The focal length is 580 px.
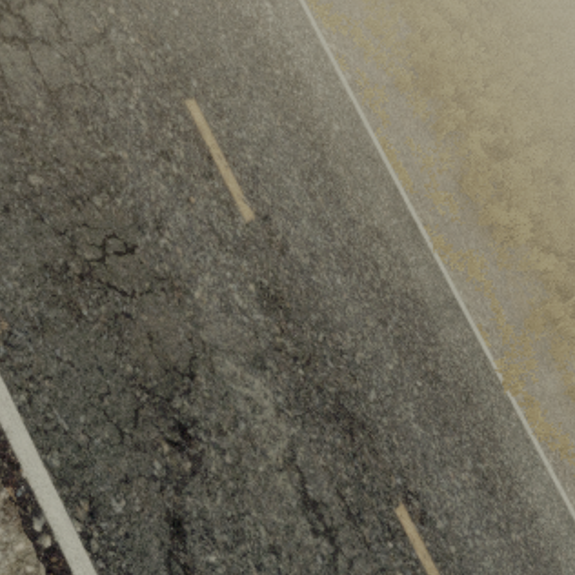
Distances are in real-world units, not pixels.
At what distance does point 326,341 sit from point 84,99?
417cm

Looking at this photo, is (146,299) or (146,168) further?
(146,168)

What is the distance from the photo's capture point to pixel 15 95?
19.7 feet

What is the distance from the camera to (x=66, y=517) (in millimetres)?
5075

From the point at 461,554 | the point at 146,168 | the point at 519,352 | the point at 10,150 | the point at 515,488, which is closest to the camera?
the point at 10,150

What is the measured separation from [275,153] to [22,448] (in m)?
5.10

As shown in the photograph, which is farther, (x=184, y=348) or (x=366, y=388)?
(x=366, y=388)

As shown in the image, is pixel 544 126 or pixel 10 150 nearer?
pixel 10 150

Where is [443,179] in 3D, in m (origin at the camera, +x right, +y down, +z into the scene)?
(2.94, -2.08, 11.41)

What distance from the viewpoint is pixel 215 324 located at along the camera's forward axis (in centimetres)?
663

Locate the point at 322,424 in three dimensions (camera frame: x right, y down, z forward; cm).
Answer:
(40, 167, 713)

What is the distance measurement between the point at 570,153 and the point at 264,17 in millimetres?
10262

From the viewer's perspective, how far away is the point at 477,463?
8793 mm

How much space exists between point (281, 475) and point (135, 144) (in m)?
4.16

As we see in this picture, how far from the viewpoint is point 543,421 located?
414 inches

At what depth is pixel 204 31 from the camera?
8.15 m

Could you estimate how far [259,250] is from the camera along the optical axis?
7410 mm

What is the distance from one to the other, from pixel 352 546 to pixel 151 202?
15.1ft

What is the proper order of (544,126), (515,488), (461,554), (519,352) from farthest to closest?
1. (544,126)
2. (519,352)
3. (515,488)
4. (461,554)

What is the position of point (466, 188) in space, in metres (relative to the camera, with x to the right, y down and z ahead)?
(3.42, -1.93, 11.55)

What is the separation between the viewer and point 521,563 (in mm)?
8639

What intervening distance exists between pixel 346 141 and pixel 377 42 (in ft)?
10.9

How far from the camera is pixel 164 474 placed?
18.8 feet
